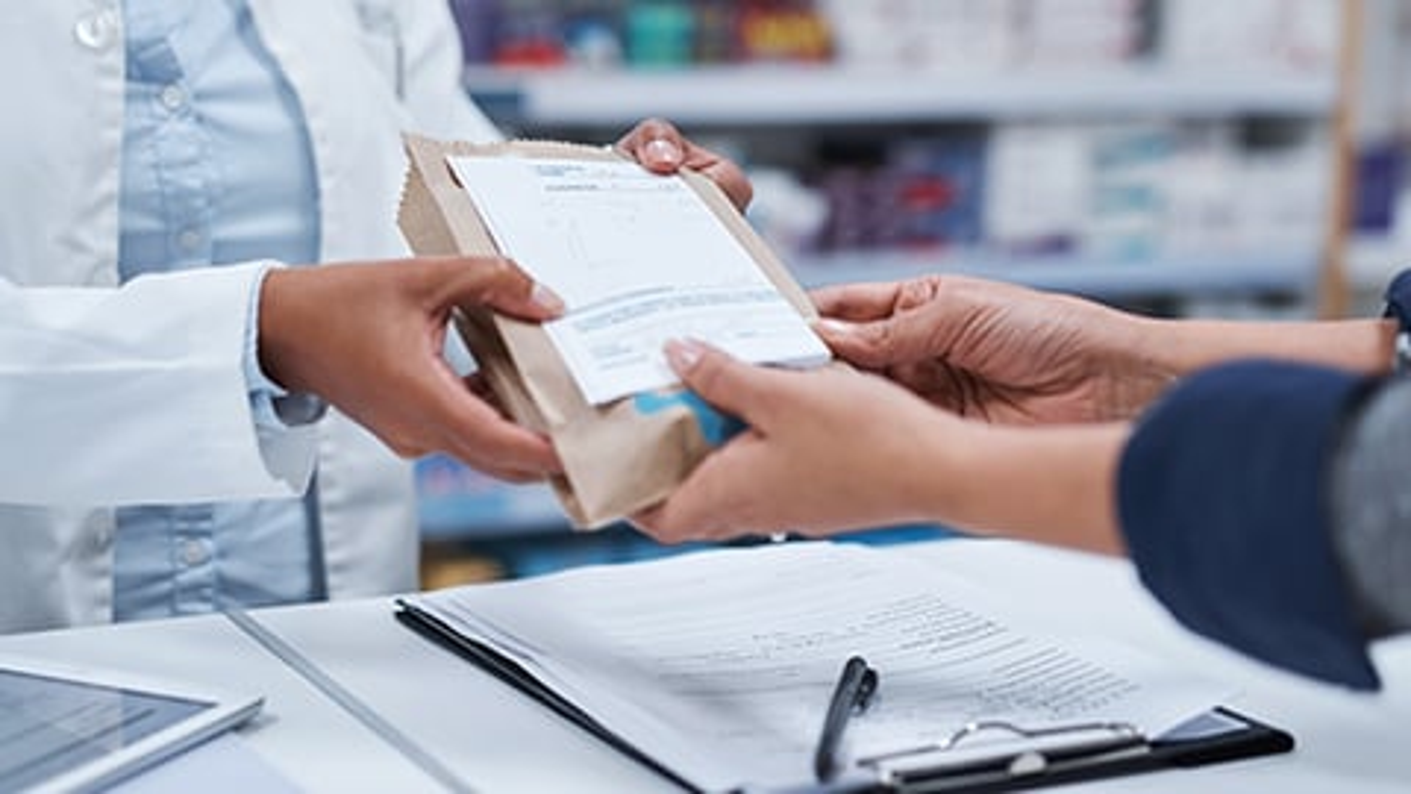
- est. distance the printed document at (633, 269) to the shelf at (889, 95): 1.6 m.
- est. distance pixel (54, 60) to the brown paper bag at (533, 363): 0.4 m.
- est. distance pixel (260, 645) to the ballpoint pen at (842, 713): 0.3 m.
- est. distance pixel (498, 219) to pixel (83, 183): 0.3 m.
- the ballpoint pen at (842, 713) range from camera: 1.3 m.
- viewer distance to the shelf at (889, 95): 3.1 m.
